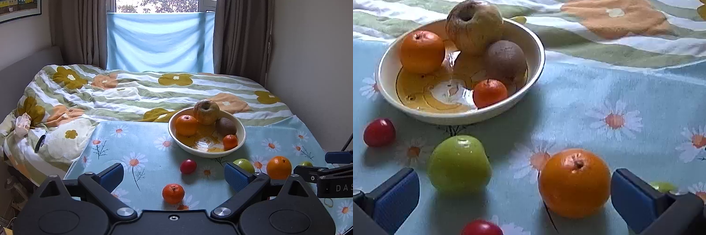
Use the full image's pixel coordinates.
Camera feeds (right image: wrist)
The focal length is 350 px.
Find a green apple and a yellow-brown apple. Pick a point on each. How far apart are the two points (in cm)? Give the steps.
Green apple: at (460, 164), depth ≈ 27.4 cm
Yellow-brown apple: at (475, 27), depth ≈ 40.3 cm
Gap across the image ≈ 13.4 cm
Depth gap = 40.3 - 27.4 = 12.9 cm
Straight-line distance = √(gap across the image² + depth gap²) = √(13.4² + 12.9²) = 18.6 cm
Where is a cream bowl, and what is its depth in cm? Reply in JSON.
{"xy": [537, 65], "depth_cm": 39.1}
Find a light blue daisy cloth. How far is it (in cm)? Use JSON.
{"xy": [649, 103], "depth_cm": 37.8}
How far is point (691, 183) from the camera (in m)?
0.295
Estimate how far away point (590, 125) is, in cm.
35.8
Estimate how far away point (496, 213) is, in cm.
28.6
